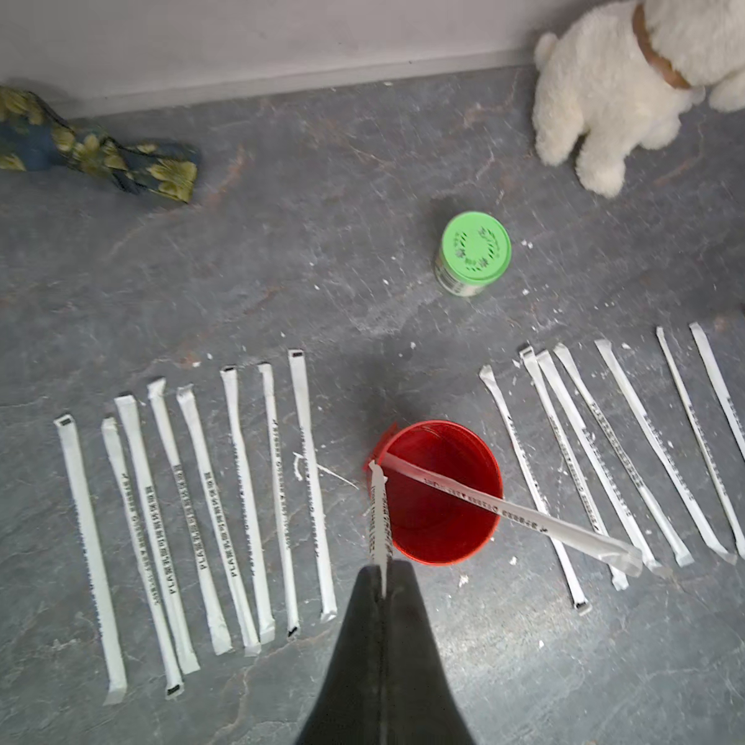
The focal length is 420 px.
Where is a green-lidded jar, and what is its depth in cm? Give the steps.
Position in the image: (475, 244)
Endpoints: (440, 244), (507, 266)
Apparent span = √((507 - 440)² + (266 - 244)²) = 71 px
Real span ≈ 6.7 cm
Depth = focal length · real span / apparent span = 420 · 6.7 / 71 = 39.6 cm
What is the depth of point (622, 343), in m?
0.452
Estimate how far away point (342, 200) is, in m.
0.453
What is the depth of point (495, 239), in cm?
40.6
